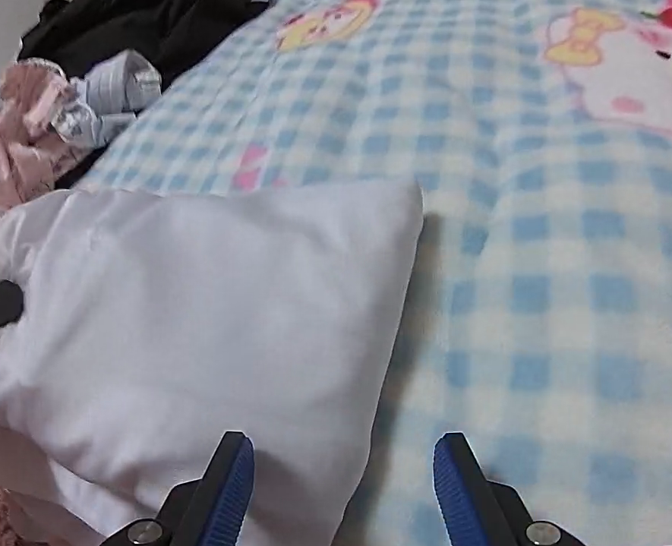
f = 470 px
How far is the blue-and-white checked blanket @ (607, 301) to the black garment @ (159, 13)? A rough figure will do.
21 inches
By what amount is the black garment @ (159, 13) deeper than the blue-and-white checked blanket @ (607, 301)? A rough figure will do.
12 inches
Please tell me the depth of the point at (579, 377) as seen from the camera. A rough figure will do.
5 inches
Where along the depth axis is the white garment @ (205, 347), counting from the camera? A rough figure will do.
6 inches
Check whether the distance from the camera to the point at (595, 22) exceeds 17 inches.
no
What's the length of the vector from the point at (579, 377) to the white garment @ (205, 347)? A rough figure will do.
5 inches
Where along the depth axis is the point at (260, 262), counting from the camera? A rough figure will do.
6 inches
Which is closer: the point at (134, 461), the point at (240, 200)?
the point at (134, 461)
